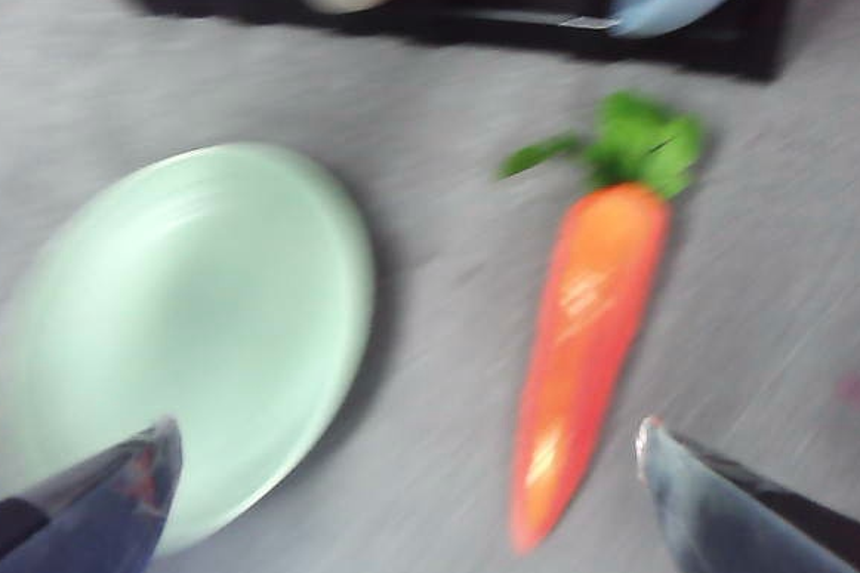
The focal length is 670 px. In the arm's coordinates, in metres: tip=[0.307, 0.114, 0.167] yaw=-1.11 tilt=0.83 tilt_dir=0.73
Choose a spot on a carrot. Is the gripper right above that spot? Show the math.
Carrot: pixel (588, 333)
Going straight down, the gripper lands at: (516, 525)
Error right in the picture ≈ 0.035 m
Error up in the picture ≈ 0.066 m
Picture right, in the arm's axes = (cos(yaw), sin(yaw)) = (cos(-1.11), sin(-1.11)) = (0.445, -0.896)
Picture up, in the arm's axes = (-sin(yaw), cos(yaw)) = (0.896, 0.445)
Move = error right × picture right + error up × picture up = 0.035 × (0.445, -0.896) + 0.066 × (0.896, 0.445) = (0.075, -0.002) m
Goal = tip + move = (0.307, 0.114) + (0.075, -0.002) = (0.382, 0.112) m
Length of the move = √(0.075² + (-0.002)²) = 0.075 m
Lined up (within 0.02 m)? 0.075 ≥ 0.02, so no
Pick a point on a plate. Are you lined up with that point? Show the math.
Plate: pixel (182, 327)
Going straight down, the gripper lands at: (516, 525)
Error right in the picture ≈ -0.170 m
Error up in the picture ≈ 0.103 m
Picture right, in the arm's axes = (cos(yaw), sin(yaw)) = (cos(-1.11), sin(-1.11)) = (0.445, -0.896)
Picture up, in the arm's axes = (-sin(yaw), cos(yaw)) = (0.896, 0.445)
Move = error right × picture right + error up × picture up = -0.170 × (0.445, -0.896) + 0.103 × (0.896, 0.445) = (0.017, 0.198) m
Goal = tip + move = (0.307, 0.114) + (0.017, 0.198) = (0.324, 0.312) m
Length of the move = √(0.017² + 0.198²) = 0.199 m
Lined up (within 0.02 m)? 0.199 ≥ 0.02, so no
